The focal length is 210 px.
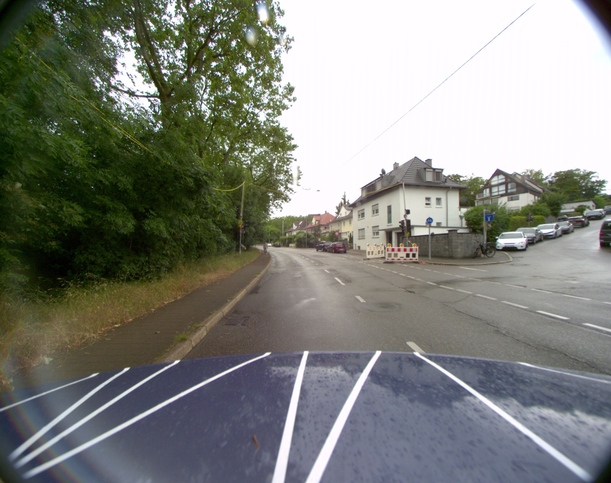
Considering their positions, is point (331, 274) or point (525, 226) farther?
point (525, 226)

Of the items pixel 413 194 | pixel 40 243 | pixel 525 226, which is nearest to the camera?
pixel 40 243

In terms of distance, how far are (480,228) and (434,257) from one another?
29.4 feet

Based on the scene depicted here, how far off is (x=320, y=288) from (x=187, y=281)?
4258 mm

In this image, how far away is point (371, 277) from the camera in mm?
9736

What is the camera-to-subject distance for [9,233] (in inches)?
133

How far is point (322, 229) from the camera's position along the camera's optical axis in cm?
6104

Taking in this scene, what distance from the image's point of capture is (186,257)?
377 inches

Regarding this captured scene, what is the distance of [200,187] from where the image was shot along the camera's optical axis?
573 centimetres

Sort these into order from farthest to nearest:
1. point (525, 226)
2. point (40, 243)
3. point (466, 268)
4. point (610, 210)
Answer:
point (610, 210) → point (525, 226) → point (466, 268) → point (40, 243)

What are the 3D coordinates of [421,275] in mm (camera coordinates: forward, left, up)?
(9970, -5353, -1446)

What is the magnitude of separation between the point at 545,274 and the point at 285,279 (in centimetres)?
1093

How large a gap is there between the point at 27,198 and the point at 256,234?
74.9 feet

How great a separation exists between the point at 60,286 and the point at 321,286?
7.05 meters

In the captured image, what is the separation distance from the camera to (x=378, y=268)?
1250 cm

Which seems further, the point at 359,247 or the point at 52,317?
the point at 359,247

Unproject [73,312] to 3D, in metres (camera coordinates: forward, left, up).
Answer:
(3.75, 4.08, -1.20)

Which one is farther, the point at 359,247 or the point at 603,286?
the point at 359,247

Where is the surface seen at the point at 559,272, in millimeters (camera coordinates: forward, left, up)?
(9208, -10839, -1230)

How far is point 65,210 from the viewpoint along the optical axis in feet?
13.7

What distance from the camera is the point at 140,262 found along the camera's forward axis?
663cm

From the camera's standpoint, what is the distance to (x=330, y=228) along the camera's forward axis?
6097 cm

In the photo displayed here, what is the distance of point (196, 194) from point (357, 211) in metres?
30.9
